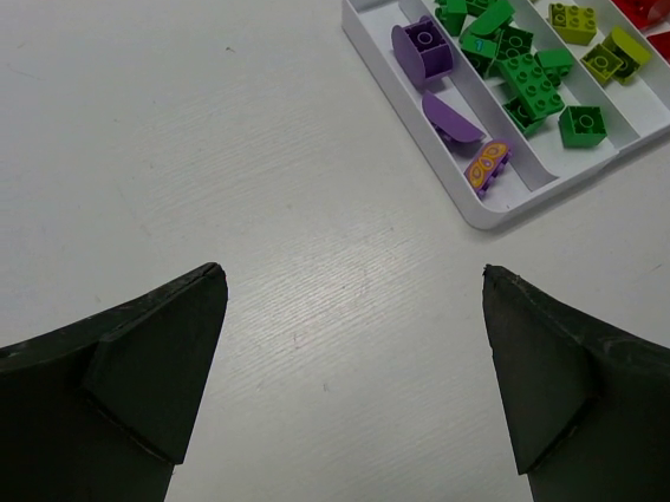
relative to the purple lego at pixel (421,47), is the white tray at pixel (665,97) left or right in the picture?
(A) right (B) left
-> A
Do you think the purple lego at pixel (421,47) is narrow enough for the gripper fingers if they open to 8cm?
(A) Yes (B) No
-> A
